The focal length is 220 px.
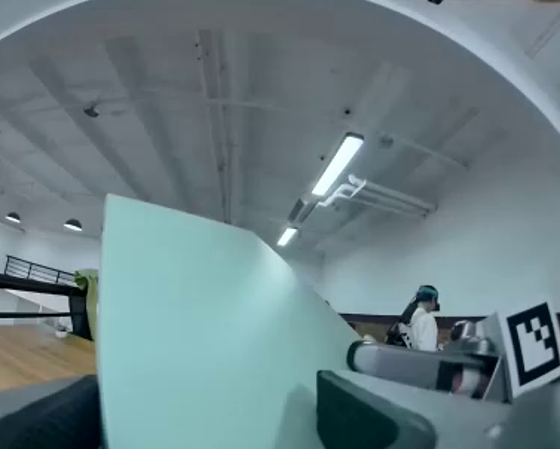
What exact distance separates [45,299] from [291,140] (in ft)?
24.554

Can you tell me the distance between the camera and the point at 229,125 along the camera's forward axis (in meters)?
2.833

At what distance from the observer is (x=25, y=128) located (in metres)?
2.509

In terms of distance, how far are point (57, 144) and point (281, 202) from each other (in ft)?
16.813

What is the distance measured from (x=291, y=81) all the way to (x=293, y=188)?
2.144m

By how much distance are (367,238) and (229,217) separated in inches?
127.35

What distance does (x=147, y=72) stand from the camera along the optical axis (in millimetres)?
2252

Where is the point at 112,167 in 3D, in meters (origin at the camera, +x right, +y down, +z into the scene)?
(-3.570, -1.439, 4.053)

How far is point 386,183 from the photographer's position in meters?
3.506

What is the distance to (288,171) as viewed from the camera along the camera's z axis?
3854 millimetres

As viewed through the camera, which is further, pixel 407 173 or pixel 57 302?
pixel 57 302

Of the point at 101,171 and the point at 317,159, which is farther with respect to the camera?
the point at 101,171

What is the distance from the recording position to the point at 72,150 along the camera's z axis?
138.86 inches

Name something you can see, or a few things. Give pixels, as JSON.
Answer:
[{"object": "board", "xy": [201, 399]}]

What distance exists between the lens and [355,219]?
4.487 metres

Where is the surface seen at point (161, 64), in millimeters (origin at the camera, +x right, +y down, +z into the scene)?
(-1238, -1960, 2181)

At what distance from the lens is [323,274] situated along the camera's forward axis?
6.524 metres

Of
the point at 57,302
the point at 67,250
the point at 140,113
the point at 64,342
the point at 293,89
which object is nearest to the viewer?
the point at 64,342
